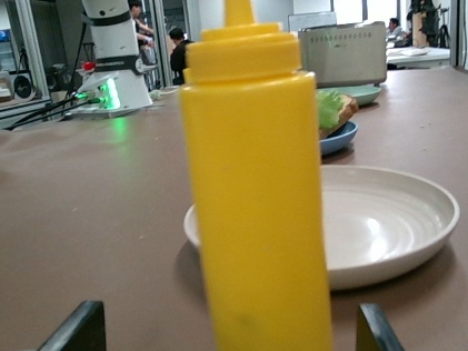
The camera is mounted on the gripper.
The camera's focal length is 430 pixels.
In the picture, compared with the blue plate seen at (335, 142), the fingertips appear lower.
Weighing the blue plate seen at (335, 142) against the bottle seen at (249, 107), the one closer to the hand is the bottle.
